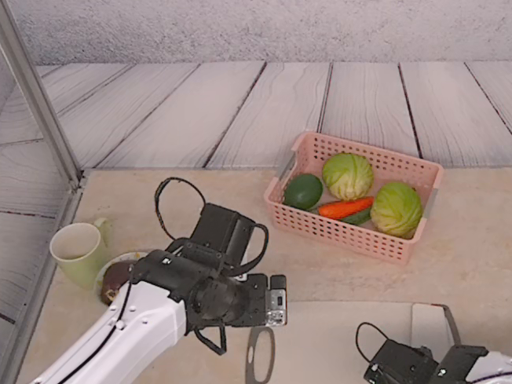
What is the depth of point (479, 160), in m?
1.27
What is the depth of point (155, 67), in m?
1.09
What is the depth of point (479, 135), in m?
1.21
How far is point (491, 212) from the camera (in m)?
1.17
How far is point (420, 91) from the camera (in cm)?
112.5
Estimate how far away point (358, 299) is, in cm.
103.5
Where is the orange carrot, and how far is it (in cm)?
(335, 211), 112.9 cm
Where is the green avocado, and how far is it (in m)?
(302, 190), 1.144 m
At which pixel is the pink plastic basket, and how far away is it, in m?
(312, 151), 1.221 m
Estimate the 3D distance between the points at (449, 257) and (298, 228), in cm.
28.4
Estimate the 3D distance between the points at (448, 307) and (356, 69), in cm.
45.9
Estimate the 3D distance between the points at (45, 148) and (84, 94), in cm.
14.8
